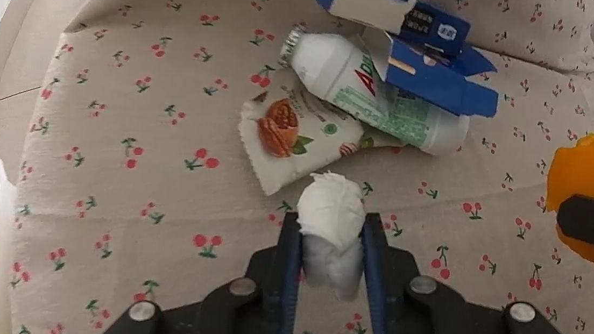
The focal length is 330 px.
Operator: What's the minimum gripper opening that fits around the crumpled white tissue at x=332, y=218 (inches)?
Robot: roughly 0.8 inches
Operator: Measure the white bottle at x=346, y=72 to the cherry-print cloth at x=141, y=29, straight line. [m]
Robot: roughly 0.152 meters
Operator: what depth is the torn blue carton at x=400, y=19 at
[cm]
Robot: roughly 17.1 centimeters
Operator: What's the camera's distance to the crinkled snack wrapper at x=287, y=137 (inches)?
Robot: roughly 6.8 inches
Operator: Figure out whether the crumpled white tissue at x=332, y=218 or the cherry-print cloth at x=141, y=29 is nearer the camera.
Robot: the crumpled white tissue
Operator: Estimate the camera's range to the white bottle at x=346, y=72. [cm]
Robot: roughly 16.9 centimeters
